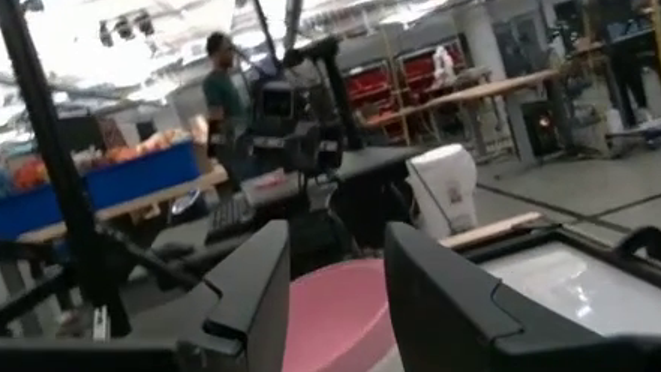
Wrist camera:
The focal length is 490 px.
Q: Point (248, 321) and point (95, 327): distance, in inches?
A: 32 in
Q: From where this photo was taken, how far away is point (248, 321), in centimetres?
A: 6 cm
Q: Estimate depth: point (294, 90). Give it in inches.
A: 27 in
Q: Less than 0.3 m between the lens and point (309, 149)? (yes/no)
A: no
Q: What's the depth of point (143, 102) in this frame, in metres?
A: 4.98 m
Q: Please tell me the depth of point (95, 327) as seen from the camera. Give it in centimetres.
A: 76 cm
